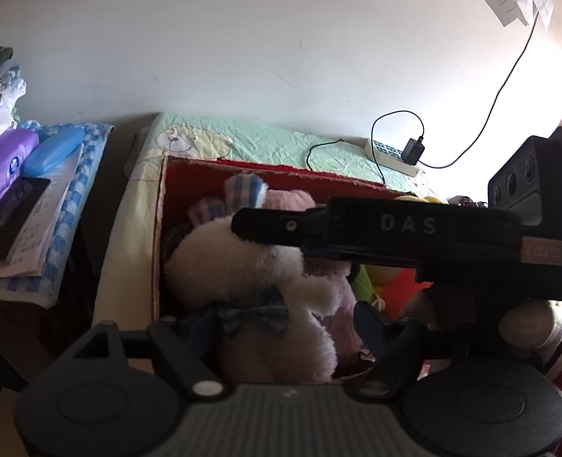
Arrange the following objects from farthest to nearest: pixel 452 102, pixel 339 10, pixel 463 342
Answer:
1. pixel 452 102
2. pixel 339 10
3. pixel 463 342

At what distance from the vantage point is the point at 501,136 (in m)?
0.859

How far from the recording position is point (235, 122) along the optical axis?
0.628m

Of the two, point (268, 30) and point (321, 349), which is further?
point (268, 30)

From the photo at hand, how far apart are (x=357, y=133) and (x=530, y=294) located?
0.733 meters

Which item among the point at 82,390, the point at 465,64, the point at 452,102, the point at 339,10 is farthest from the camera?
the point at 452,102

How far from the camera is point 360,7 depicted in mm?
488

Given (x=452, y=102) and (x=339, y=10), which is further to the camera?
(x=452, y=102)

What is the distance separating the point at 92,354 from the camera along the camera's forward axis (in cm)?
7.4

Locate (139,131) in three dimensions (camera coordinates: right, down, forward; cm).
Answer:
(-34.1, -23.4, 59.4)

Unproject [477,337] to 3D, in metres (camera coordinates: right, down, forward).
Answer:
(0.066, 0.037, 0.074)

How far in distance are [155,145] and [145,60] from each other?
0.742ft

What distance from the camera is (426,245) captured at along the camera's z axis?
3.44 inches

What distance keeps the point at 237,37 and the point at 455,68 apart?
2.061 ft

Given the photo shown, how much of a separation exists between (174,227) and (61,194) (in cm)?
23.3

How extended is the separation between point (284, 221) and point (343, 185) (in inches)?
6.71

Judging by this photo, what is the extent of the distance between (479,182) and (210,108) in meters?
1.126

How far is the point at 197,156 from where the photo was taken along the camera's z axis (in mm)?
475

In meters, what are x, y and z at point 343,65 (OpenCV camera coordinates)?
(0.148, -0.397, 0.597)

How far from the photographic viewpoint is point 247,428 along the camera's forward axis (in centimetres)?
4.6

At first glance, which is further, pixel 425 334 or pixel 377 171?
pixel 377 171

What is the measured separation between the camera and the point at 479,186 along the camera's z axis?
1050 mm

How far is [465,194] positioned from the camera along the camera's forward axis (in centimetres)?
106.1
